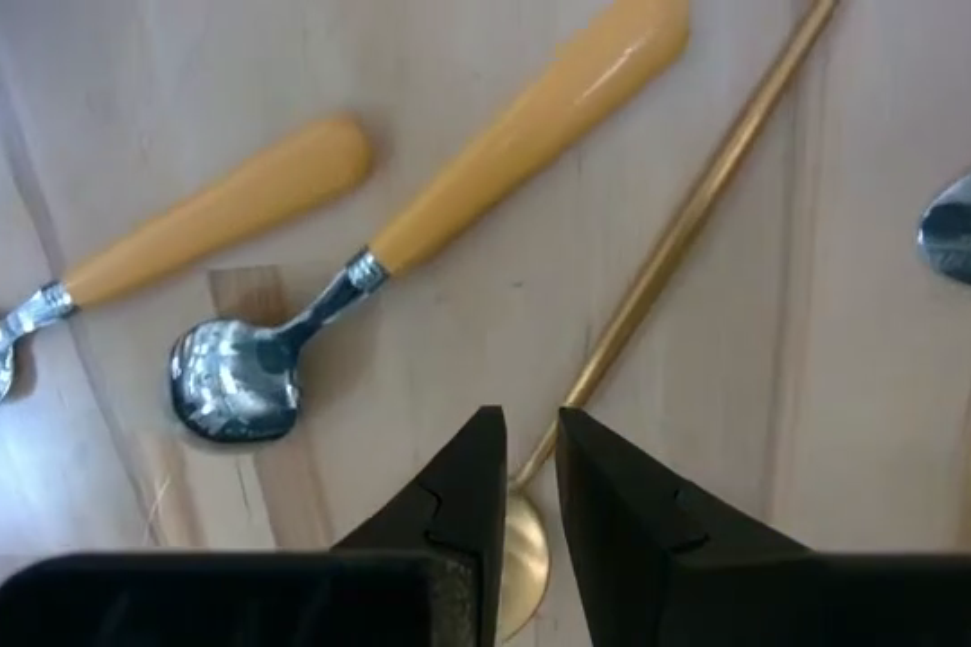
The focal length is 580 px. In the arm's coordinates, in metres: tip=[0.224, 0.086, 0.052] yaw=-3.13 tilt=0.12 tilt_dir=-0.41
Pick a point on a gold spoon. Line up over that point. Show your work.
Gold spoon: at (527, 540)
Going straight down, the gripper lands at: (537, 331)
Error right in the picture ≈ -0.001 m
Error up in the picture ≈ -0.066 m
Picture right, in the arm's axes = (cos(yaw), sin(yaw)) = (cos(-3.13), sin(-3.13)) = (-1.000, -0.012)
Picture up, in the arm's axes = (-sin(yaw), cos(yaw)) = (0.012, -1.000)
Move = error right · picture right + error up · picture up = -0.001 · (-1.000, -0.012) + (-0.066) · (0.012, -1.000) = (0.000, 0.066) m
Goal = tip + move = (0.224, 0.086) + (0.000, 0.066) = (0.224, 0.152) m
Length of the move = √(0.000² + 0.066²) = 0.066 m
Lined up before moving (within 0.02 m)? 0.066 ≥ 0.02, so no
